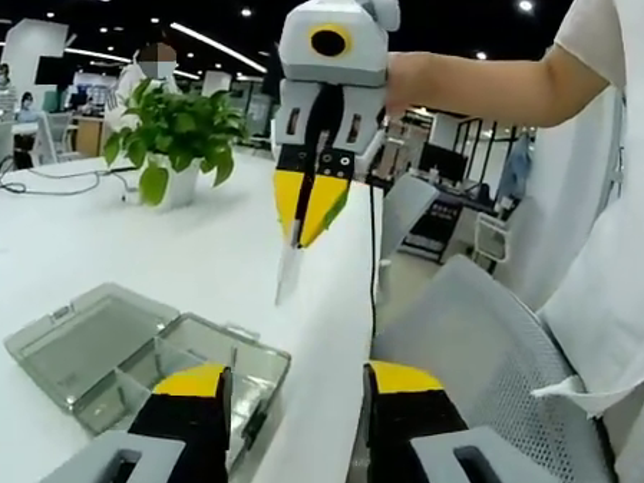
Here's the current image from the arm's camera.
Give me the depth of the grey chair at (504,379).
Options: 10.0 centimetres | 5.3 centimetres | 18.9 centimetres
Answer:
18.9 centimetres
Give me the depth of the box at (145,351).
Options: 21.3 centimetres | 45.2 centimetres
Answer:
21.3 centimetres
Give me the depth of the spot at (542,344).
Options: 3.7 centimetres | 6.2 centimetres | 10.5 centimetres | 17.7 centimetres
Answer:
17.7 centimetres
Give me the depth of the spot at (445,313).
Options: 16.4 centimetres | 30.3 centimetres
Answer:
30.3 centimetres
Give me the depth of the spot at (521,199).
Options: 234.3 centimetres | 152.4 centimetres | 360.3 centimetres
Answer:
234.3 centimetres
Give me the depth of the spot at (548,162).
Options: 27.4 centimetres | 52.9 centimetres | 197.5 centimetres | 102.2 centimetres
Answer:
197.5 centimetres
